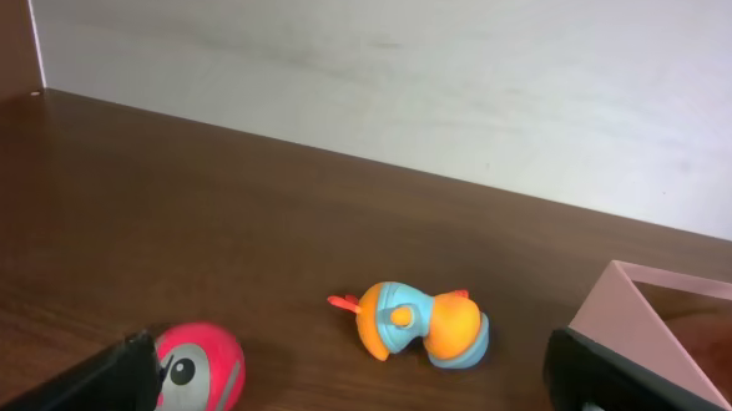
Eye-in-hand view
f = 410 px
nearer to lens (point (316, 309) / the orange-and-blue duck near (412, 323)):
orange-and-blue duck near (412, 323)
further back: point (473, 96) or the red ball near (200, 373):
point (473, 96)
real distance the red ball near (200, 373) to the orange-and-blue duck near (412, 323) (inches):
5.5
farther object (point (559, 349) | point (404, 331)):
point (404, 331)
